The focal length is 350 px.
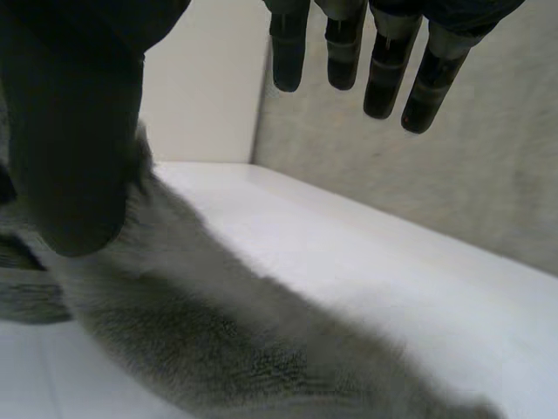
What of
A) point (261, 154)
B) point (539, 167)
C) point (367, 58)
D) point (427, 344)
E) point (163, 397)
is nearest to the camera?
point (163, 397)

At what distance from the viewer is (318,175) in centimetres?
74.7

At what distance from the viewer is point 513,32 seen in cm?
47.2

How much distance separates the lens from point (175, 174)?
62.1cm

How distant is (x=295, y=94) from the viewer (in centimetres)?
78.7

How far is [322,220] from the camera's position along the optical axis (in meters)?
0.50

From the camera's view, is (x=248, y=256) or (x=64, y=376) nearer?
(x=64, y=376)

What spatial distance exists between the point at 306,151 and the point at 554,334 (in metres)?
0.56

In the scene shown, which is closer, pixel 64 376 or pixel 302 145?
pixel 64 376

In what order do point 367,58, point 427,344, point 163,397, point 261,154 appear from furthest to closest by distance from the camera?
1. point 261,154
2. point 367,58
3. point 427,344
4. point 163,397

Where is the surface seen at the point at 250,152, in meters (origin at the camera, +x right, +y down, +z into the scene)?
(-0.065, -0.141, 0.893)

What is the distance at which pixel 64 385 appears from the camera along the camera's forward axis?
0.531 feet

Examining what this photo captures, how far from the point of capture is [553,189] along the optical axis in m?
0.45

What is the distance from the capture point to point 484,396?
0.655ft

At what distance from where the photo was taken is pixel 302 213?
1.701 ft

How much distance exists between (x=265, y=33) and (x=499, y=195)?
0.62m

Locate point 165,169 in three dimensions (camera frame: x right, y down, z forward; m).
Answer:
(-0.210, -0.070, 0.653)

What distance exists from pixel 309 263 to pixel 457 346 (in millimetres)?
143

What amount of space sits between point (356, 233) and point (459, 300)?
169 mm

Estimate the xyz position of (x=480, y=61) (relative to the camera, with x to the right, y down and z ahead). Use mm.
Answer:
(303, -214, 503)

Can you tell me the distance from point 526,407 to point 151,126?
2.294 ft

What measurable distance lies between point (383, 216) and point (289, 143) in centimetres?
31.0
